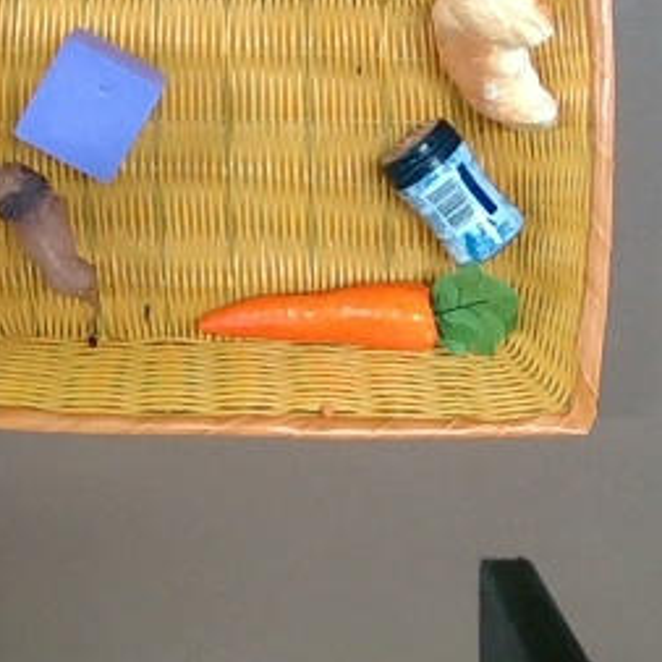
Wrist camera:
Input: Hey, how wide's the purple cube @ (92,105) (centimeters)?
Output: roughly 6.0 cm
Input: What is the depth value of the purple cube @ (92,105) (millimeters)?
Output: Approximately 547 mm.
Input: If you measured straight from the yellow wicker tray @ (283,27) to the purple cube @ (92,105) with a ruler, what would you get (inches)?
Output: Looks like 5.0 in.
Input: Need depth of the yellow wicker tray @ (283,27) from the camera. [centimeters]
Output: That's 60.0 cm.
